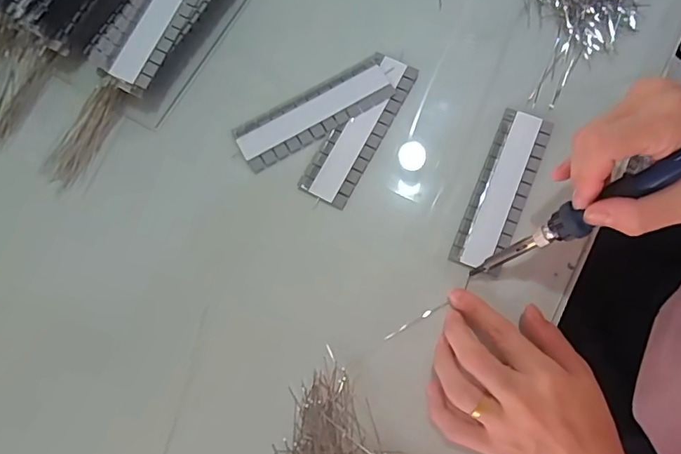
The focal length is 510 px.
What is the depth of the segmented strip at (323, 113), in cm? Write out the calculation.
Edge pixels: (241, 153), (387, 76)
Real size ≈ 12.8 cm
Apparent size = √((387 - 241)² + (153 - 76)²) = 165 px
Distance from the camera = focal length × real size / apparent size = 510 × 12.8 / 165 = 39.6 cm
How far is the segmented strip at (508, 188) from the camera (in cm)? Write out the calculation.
Edge pixels: (531, 113), (472, 268)
Real size ≈ 12.5 cm
Apparent size = √((531 - 472)² + (268 - 113)²) = 166 px
Distance from the camera = focal length × real size / apparent size = 510 × 12.5 / 166 = 38.4 cm
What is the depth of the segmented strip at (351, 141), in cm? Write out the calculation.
Edge pixels: (398, 60), (319, 200)
Real size ≈ 12.4 cm
Apparent size = √((398 - 319)² + (200 - 60)²) = 161 px
Distance from the camera = focal length × real size / apparent size = 510 × 12.4 / 161 = 39.3 cm
